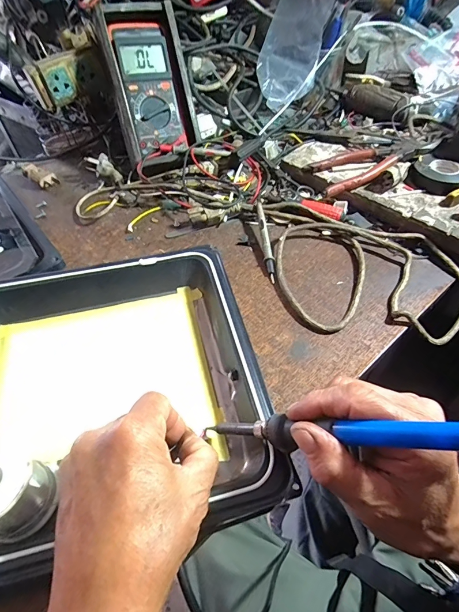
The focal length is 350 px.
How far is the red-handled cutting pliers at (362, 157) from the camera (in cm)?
47.7
